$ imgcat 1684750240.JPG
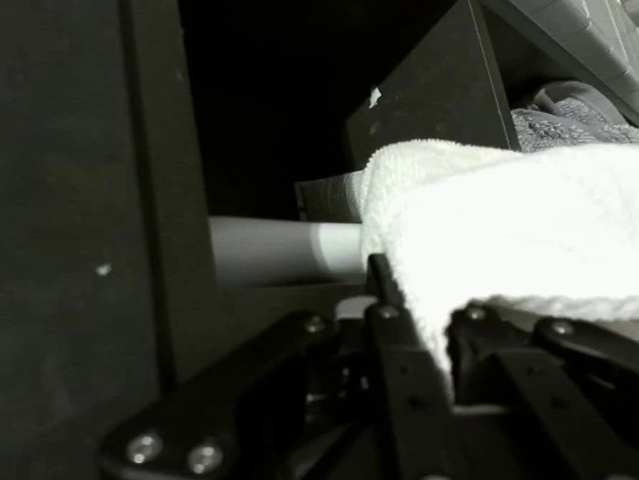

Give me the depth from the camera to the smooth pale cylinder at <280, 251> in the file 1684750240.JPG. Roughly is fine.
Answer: About 23 cm.
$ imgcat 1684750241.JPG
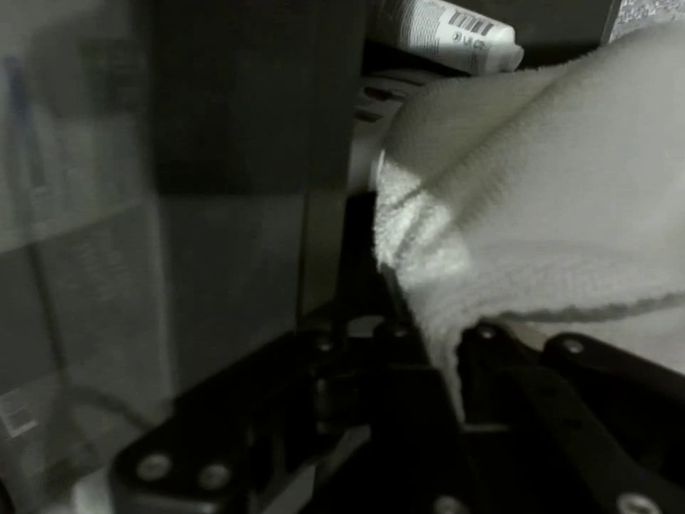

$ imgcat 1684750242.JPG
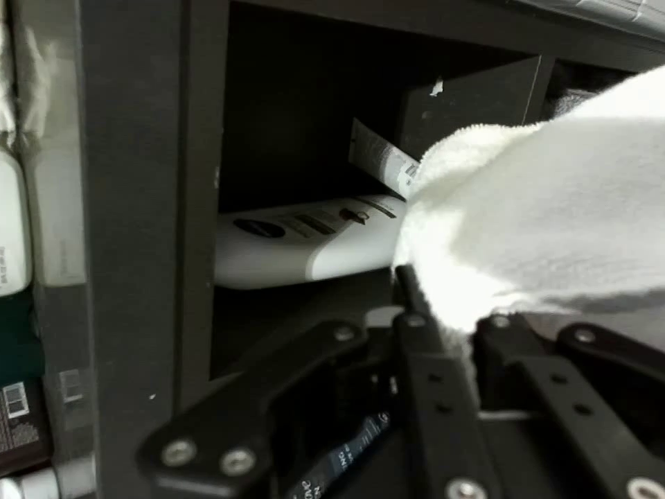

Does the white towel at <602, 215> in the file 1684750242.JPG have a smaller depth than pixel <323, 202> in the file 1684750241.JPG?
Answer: No.
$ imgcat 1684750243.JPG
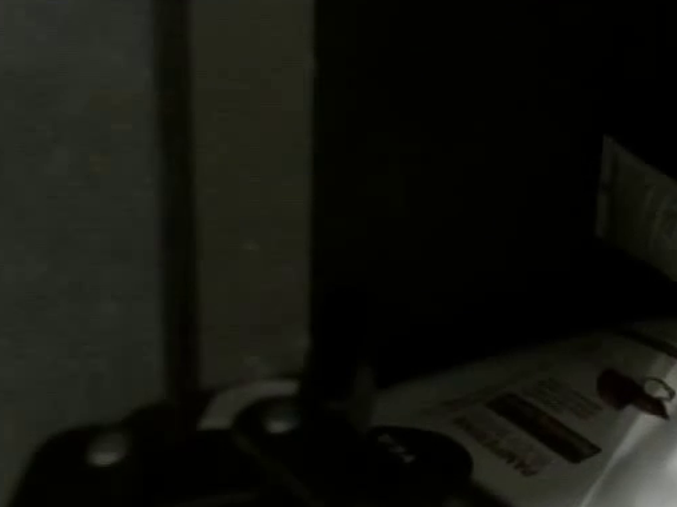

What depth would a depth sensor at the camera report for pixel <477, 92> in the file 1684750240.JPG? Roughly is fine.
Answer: About 33 cm.
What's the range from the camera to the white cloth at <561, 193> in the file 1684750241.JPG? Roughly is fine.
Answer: About 14 cm.
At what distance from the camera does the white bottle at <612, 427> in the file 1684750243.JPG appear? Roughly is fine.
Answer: About 30 cm.
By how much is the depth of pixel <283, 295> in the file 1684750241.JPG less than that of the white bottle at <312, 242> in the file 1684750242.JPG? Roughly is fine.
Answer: 25 cm.
